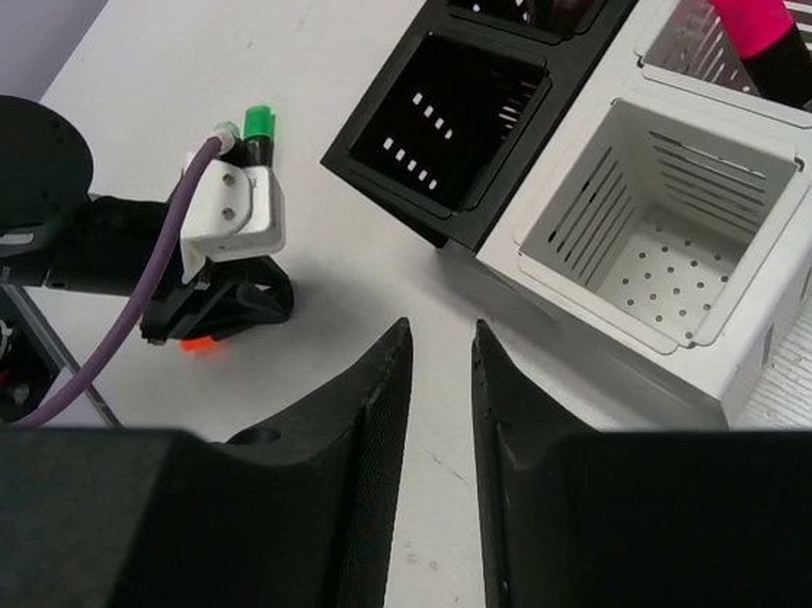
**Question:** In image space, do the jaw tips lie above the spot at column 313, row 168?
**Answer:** No.

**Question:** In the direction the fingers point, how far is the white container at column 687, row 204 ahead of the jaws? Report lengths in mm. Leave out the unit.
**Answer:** 128

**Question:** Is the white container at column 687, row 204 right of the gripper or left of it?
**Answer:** right

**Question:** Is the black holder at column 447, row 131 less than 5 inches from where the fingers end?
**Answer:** No.

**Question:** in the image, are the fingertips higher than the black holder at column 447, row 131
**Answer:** No.

